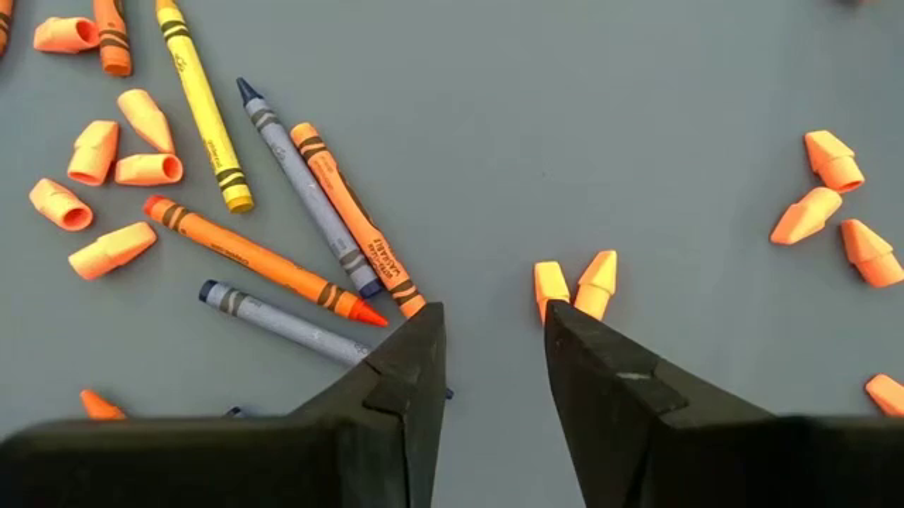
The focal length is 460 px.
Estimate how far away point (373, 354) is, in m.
0.078
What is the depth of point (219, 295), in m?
0.156
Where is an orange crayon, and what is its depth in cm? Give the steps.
Position in the image: (164, 210)
Edge pixels: (146, 202), (386, 324)
Apparent span = sqrt((386 - 146)^2 + (324 - 202)^2) = 269 px
True span: about 9.3 cm
Distance from the camera = focal length * true span / apparent span = 460 * 9.3 / 269 = 15.9 cm
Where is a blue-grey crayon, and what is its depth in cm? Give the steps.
Position in the image: (264, 120)
Edge pixels: (238, 78), (373, 293)
Apparent span = sqrt((373 - 238)^2 + (293 - 78)^2) = 254 px
True span: about 9.3 cm
Distance from the camera = focal length * true span / apparent span = 460 * 9.3 / 254 = 16.8 cm
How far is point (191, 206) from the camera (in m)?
0.163
